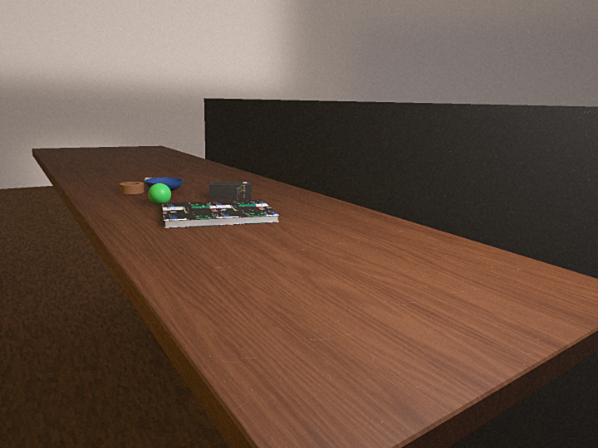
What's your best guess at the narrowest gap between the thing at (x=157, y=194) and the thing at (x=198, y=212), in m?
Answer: 0.018 meters
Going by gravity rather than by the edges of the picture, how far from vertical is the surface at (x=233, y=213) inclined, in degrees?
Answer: 89°
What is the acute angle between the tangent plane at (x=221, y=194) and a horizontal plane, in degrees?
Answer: 90°
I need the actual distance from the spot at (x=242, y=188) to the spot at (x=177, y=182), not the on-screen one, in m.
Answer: 0.165 meters
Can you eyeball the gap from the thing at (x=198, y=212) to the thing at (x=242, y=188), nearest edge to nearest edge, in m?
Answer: 0.057 meters
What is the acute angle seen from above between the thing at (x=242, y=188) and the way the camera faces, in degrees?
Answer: 80°
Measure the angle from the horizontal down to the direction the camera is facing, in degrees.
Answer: 15°
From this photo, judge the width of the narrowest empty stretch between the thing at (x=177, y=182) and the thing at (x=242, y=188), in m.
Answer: 0.090 meters
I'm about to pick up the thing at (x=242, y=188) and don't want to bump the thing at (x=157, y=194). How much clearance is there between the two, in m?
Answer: 0.084 meters
